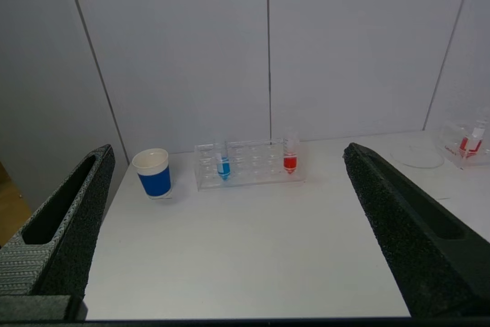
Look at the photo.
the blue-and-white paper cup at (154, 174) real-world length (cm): 11.1
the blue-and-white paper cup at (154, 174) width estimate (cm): 7.0
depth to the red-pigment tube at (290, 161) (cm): 63.1
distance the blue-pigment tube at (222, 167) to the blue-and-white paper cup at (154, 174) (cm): 15.4
